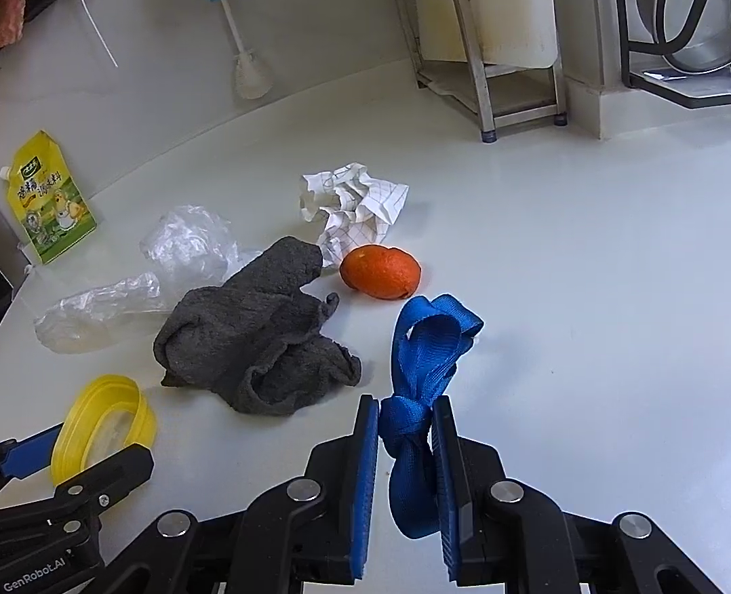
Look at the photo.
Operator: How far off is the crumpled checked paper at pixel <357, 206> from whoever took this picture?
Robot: The crumpled checked paper at pixel <357, 206> sits about 23.3 centimeters away.
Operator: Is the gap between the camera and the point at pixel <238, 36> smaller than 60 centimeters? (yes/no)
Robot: yes
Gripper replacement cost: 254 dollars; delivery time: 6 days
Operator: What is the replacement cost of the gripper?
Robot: 254 dollars
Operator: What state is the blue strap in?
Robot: The blue strap is tied in a knot with a loop.
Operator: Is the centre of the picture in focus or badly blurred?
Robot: In focus
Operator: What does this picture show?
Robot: Black robotic grippers work over a white countertop, one holding a knotted blue strap and another near a yellow ring-shaped item, with a dark grey cloth, an orange-red fruit-like object, crumpled paper, clear plastic and a yellow pouch nearby.
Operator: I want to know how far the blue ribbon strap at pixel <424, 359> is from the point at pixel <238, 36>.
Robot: It's about 47.4 centimeters.
